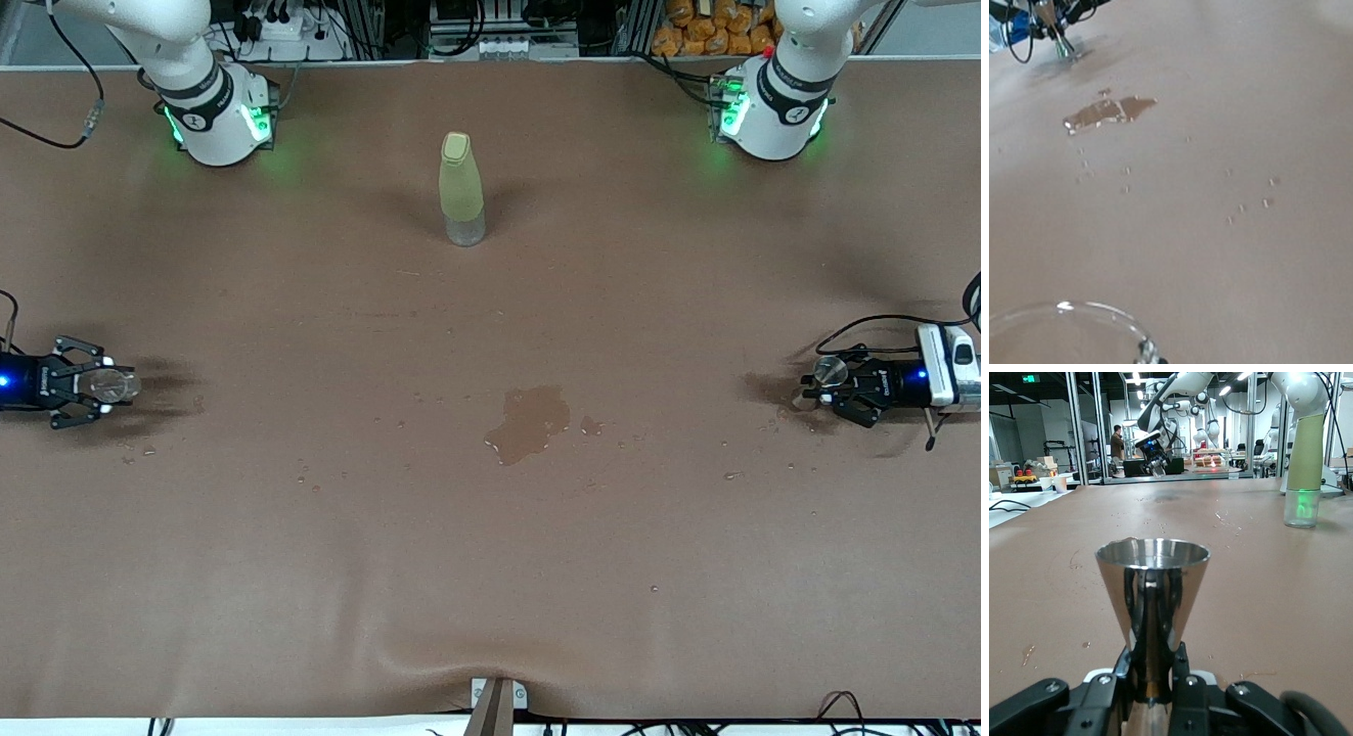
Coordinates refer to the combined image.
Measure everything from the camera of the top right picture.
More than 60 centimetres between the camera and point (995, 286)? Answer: nope
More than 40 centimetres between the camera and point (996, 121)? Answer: yep
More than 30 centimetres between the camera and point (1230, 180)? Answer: yep
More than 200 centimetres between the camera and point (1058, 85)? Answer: nope
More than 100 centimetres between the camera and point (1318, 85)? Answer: nope
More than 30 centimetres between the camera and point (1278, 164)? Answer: yep
